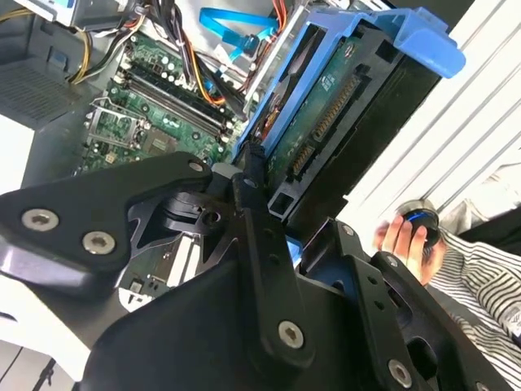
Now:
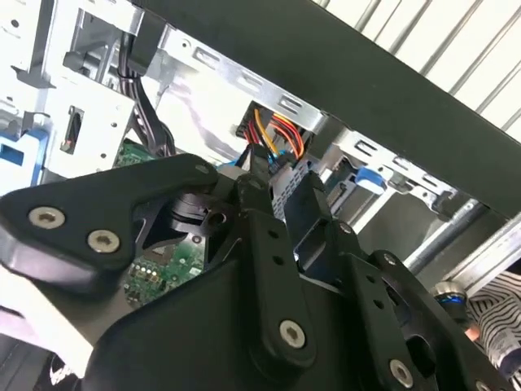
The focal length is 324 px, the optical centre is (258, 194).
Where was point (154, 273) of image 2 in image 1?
hidden
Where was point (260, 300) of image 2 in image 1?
on the gripper
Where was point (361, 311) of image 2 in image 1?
on the gripper
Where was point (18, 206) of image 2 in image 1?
on the gripper
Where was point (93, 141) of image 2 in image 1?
out of view
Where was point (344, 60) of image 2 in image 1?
out of view
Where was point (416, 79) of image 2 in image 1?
out of view
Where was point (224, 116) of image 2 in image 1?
hidden
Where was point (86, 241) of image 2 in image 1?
on the gripper
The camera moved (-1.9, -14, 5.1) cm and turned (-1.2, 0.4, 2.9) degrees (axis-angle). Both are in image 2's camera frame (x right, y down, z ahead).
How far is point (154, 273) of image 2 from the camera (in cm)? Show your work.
Same point in image 1: hidden, so can't triangulate
Estimated depth ~ 41.6 cm
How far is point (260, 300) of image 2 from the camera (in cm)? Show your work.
Same point in image 1: it moves with the camera, so can't triangulate
Estimated depth ~ 6.8 cm
